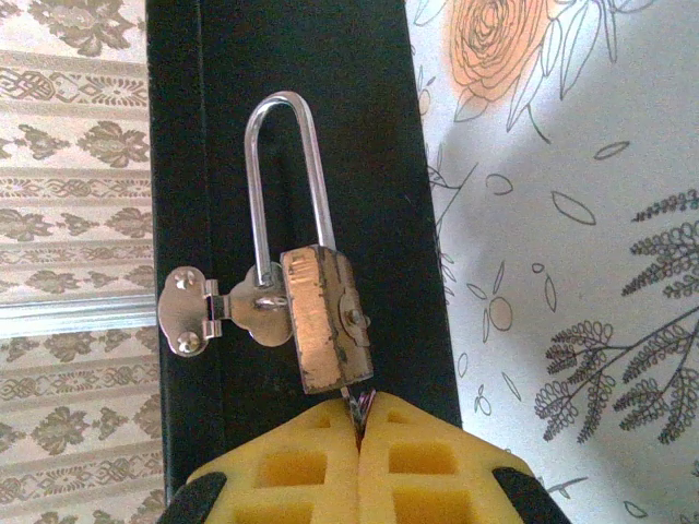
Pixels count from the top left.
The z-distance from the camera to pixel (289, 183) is 12.5 cm.
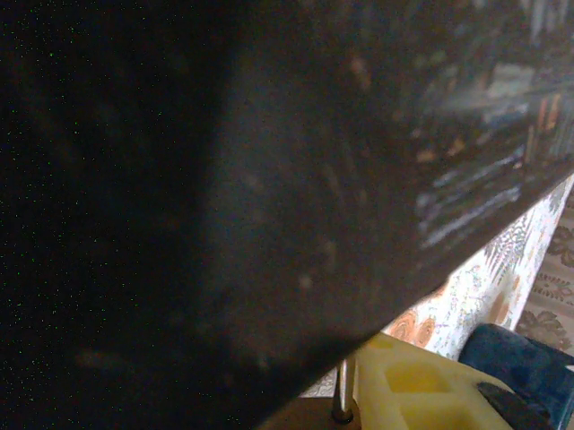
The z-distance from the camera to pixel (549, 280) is 51.9 cm.
